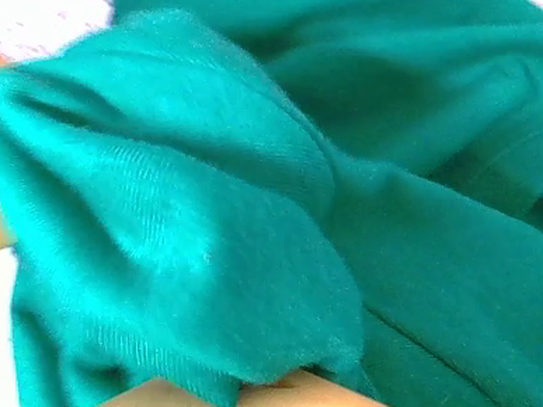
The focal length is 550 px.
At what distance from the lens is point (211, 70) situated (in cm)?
8.8

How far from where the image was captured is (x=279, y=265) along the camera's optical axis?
8.1 centimetres

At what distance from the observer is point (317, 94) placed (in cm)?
19.7

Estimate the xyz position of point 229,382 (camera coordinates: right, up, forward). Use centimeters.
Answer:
(-0.6, -2.4, 7.5)

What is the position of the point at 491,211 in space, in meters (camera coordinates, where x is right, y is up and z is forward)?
(0.059, -0.002, 0.153)

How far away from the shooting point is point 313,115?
199mm

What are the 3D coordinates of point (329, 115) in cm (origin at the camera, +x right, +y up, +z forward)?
(2.0, 3.2, 19.9)

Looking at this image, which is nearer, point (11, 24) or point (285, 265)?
point (285, 265)

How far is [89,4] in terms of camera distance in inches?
12.52

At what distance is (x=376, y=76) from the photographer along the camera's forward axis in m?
0.196

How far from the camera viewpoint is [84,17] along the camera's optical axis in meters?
0.316

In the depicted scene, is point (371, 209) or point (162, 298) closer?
point (162, 298)

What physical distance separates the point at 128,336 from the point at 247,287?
0.68 inches

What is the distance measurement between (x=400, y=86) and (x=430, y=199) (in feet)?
0.202

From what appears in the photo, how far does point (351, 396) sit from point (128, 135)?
5.1 cm

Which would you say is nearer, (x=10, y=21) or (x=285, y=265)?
(x=285, y=265)

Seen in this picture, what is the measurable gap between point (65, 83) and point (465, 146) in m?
0.146

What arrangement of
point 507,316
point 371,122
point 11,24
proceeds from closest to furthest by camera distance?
point 507,316
point 371,122
point 11,24

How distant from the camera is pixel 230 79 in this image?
8.9 centimetres

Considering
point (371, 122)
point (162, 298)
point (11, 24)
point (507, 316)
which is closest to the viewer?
point (162, 298)

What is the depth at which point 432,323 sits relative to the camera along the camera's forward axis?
0.139 metres

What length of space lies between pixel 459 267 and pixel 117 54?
0.104 m
